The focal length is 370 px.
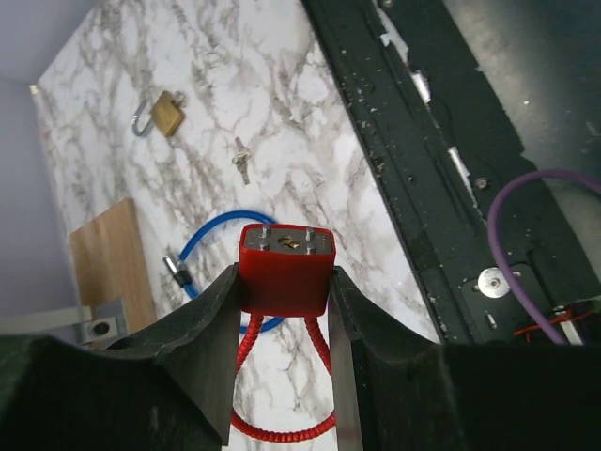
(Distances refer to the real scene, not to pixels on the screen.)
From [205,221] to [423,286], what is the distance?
0.348 metres

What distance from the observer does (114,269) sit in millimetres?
697

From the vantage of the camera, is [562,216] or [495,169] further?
[495,169]

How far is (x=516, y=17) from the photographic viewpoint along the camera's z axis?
1.179ft

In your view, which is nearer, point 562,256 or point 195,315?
point 195,315

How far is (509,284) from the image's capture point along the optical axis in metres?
0.352

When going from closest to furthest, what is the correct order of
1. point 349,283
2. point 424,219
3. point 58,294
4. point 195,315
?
point 195,315 < point 349,283 < point 424,219 < point 58,294

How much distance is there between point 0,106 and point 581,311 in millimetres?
1149

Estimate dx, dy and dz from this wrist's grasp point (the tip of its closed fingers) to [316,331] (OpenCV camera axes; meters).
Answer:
(0.012, 0.023, 0.004)

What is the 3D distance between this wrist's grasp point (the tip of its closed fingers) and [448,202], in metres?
0.297

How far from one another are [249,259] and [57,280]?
2.799ft

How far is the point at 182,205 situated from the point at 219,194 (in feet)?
0.281

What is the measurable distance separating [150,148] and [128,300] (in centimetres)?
28.0

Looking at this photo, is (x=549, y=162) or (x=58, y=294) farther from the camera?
(x=58, y=294)

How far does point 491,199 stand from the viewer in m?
0.368

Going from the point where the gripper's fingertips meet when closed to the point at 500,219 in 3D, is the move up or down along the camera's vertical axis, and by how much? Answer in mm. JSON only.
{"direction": "up", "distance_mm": 29}

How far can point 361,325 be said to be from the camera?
8.7cm

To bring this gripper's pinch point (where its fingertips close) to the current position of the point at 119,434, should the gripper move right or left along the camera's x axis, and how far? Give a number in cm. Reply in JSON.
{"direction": "left", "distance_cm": 2.0}

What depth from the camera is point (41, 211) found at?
827 millimetres

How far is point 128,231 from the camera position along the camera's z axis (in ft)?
2.220

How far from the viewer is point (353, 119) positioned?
45.4 centimetres

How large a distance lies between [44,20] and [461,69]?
0.884 meters

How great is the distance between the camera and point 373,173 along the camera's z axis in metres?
0.441

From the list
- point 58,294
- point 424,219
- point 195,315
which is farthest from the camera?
point 58,294

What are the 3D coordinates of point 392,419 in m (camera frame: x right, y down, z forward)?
(0.013, 0.027, 0.052)

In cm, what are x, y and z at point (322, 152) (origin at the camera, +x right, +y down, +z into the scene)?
(2.5, -10.0, 47.5)

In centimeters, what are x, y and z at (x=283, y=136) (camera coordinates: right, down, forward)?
(-2.8, -12.9, 50.7)
